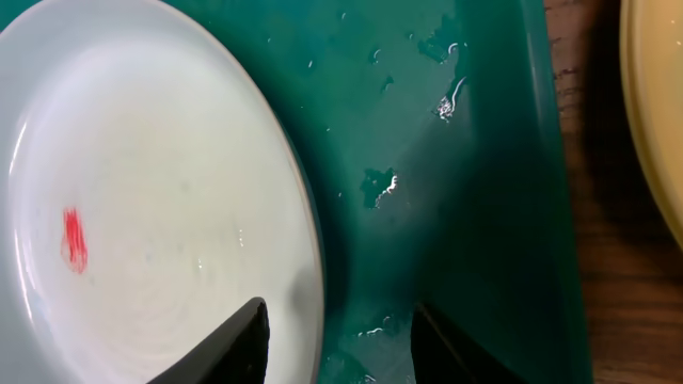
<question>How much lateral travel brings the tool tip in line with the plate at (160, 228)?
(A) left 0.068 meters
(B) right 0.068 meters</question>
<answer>(A)</answer>
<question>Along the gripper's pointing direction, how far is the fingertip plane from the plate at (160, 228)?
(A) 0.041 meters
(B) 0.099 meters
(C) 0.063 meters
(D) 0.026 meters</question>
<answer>(A)</answer>
